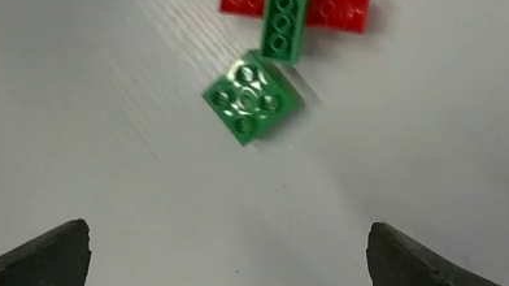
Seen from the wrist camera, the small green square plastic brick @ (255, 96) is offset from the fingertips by 10 mm right.
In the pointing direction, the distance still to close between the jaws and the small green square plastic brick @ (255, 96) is 89 mm.
